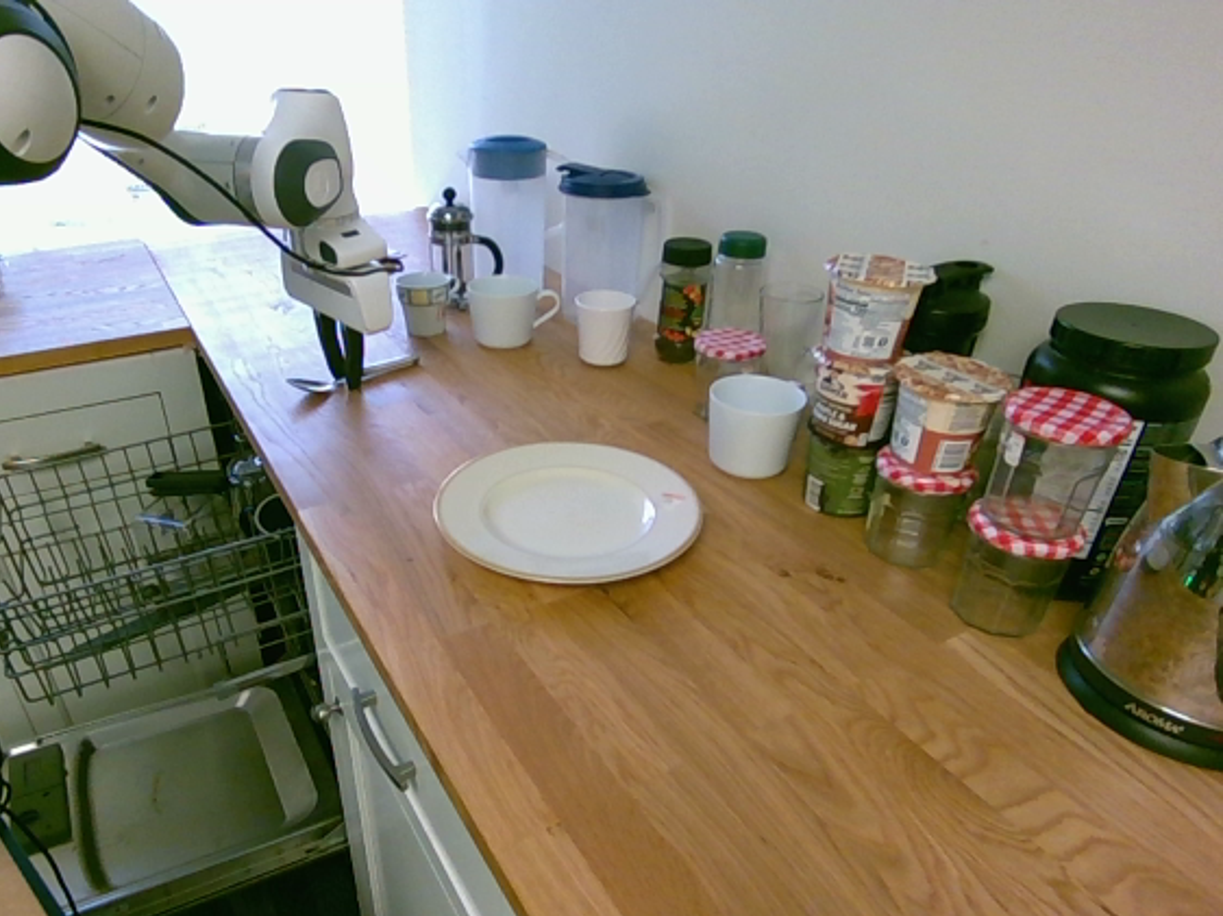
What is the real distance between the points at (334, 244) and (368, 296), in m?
0.067
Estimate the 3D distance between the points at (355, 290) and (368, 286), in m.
0.017
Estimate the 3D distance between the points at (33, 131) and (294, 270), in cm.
57.8
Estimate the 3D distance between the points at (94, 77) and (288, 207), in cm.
26.5
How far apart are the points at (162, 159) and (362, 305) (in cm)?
24.3
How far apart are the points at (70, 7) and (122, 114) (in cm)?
8.3
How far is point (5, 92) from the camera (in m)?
0.475
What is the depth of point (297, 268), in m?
1.061
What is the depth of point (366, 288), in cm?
95.9
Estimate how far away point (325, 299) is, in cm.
102.8
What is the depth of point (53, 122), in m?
0.504
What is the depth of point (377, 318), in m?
0.979
